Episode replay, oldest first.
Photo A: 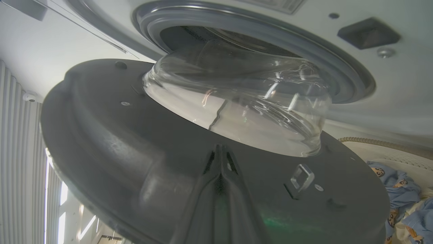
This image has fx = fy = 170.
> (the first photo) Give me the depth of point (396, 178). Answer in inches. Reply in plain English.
As far as I can tell, point (396, 178) is 15.1 in from the camera.
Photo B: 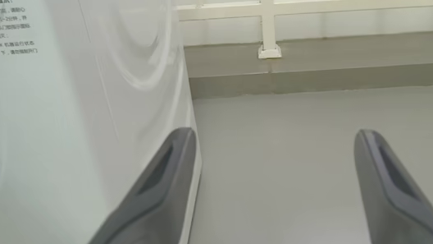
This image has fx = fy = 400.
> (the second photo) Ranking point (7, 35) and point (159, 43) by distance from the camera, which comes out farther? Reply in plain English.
For point (7, 35) versus point (159, 43), the deeper object is point (159, 43).
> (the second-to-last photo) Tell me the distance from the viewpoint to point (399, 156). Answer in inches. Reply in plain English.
Point (399, 156) appears at a camera distance of 13.2 in.
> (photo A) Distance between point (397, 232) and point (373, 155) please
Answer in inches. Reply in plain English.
Taking depth into account, point (397, 232) and point (373, 155) are 6.9 in apart.
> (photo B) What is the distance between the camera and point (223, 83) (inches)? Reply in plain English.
From the lens, point (223, 83) is about 47.3 in away.
